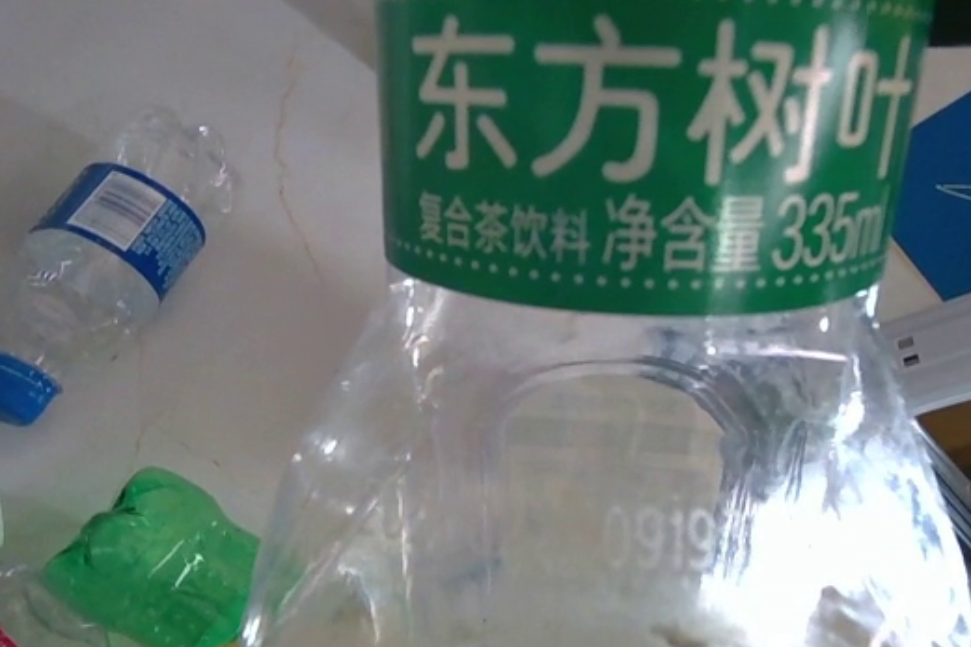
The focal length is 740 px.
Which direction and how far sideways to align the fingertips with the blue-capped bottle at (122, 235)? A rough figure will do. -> 200 mm left.
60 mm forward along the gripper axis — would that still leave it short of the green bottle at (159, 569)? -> Yep.
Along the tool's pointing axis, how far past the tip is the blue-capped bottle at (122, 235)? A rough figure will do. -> Approx. 231 mm.
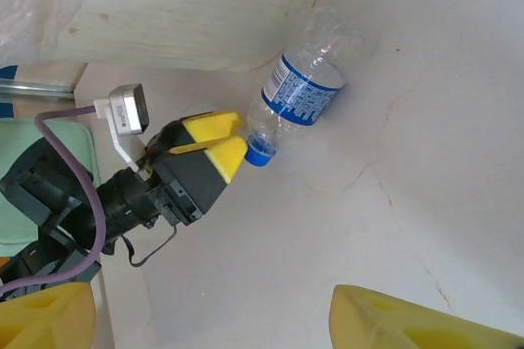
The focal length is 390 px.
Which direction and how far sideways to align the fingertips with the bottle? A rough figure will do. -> 75 mm right.
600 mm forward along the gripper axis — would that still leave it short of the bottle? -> Nope.
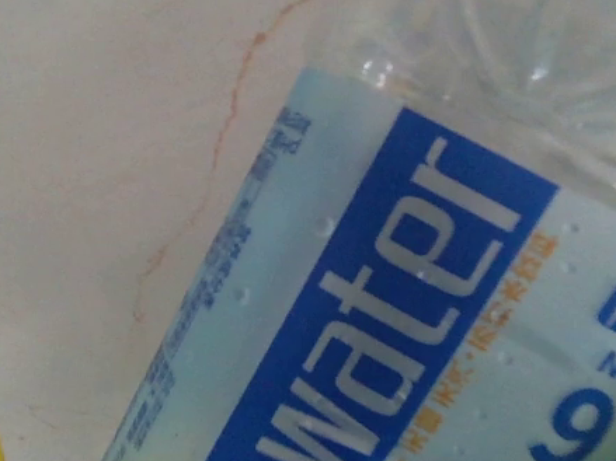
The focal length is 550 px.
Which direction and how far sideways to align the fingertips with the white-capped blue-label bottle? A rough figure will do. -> 18 mm right.
